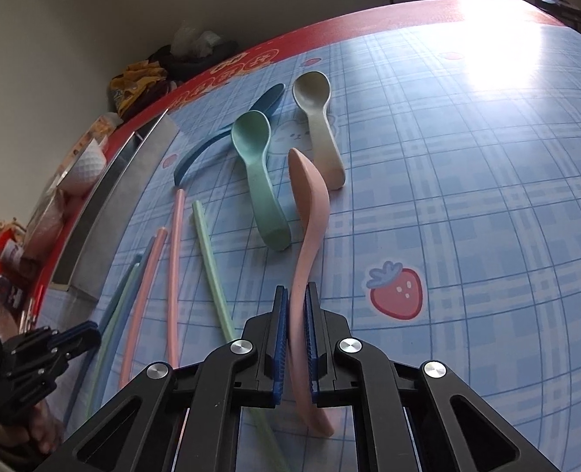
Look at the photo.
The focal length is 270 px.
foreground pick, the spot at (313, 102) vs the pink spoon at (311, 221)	pink spoon at (311, 221)
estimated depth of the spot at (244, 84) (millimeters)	348
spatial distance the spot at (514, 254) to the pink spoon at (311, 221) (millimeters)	100
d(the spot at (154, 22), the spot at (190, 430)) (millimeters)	1586
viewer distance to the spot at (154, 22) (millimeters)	918
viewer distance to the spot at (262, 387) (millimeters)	63
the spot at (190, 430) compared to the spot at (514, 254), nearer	spot at (190, 430)
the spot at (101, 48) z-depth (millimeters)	765
